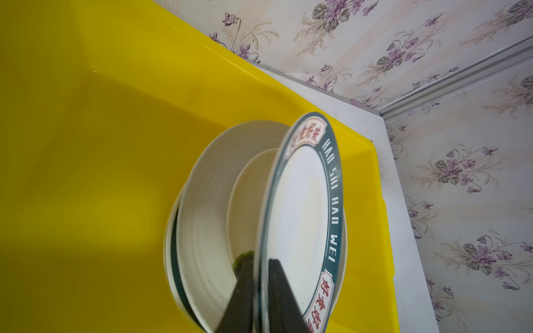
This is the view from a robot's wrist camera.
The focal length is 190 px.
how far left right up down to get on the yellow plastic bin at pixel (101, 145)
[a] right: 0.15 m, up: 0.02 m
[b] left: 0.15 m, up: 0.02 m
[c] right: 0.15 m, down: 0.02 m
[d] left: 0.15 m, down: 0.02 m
b
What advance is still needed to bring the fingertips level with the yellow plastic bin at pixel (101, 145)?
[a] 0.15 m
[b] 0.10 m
b
